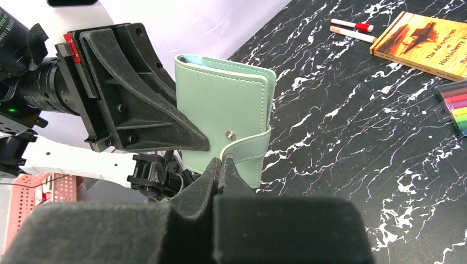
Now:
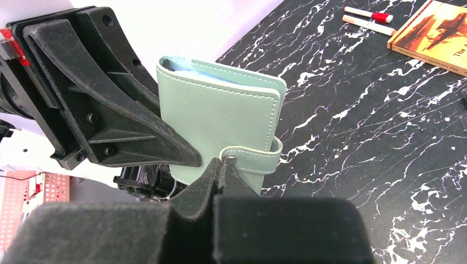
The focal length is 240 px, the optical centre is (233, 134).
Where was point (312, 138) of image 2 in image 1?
[308, 135]
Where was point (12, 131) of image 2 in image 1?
[37, 137]
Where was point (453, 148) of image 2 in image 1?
[430, 136]
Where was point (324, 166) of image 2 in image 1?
[320, 159]
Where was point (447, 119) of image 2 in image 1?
[424, 112]
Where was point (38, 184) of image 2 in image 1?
[44, 193]
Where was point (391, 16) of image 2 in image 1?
[371, 26]
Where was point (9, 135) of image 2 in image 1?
[33, 140]
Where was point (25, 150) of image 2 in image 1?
[47, 153]
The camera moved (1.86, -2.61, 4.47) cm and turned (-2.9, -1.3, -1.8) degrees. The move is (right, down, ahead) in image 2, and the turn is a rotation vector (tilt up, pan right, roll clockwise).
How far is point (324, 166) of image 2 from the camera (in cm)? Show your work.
Match in image 1: (320, 159)
Lens distortion: small
Corrected for the turn = (320, 159) rotated by (2.9, 1.3, 1.8) degrees = (325, 150)
Parallax in y = 150 - 166 = -16 px
Pixels from centre = 150 - 134 = 16 px
Depth = (focal length × move down - pixels from centre × move ahead) / parallax = (240 × (-2.61) - 16 × 4.47) / (-16) = (-626.4 - 71.52) / (-16) = -697.92 / (-16) = 43.6 cm
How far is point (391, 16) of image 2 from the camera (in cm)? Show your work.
Match in image 1: (371, 26)
Lens distortion: small
Corrected for the turn = (371, 26) rotated by (2.9, 1.3, 1.8) degrees = (386, 14)
Parallax in x = 386 - 391 = -5 px, too small to triangulate
Depth ≈ 48.7 cm
